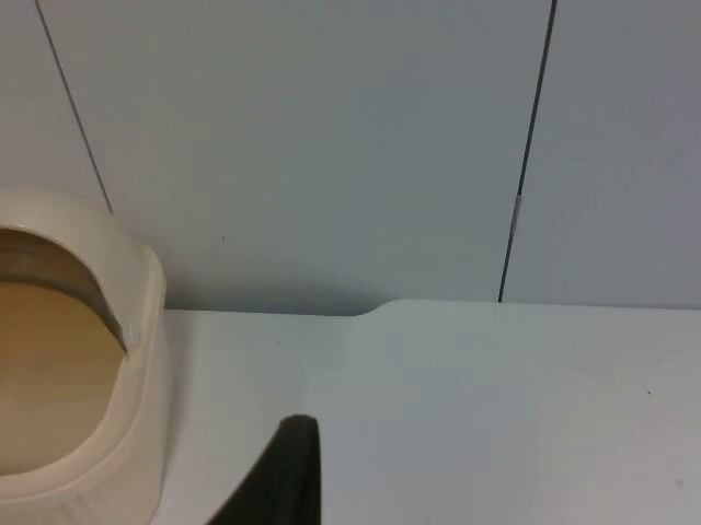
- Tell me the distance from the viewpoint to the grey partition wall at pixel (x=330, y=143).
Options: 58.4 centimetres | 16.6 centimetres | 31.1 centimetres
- 58.4 centimetres
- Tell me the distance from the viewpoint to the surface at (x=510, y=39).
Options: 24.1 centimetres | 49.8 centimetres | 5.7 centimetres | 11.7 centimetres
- 49.8 centimetres
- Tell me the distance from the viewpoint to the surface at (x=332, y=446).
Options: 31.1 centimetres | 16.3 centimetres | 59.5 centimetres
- 59.5 centimetres
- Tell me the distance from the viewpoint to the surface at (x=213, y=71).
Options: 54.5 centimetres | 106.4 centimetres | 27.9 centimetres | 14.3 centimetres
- 54.5 centimetres
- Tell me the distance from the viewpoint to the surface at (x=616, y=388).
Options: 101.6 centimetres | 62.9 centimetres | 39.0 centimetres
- 62.9 centimetres
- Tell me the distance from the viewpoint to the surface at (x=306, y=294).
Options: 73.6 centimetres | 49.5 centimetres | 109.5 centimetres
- 73.6 centimetres
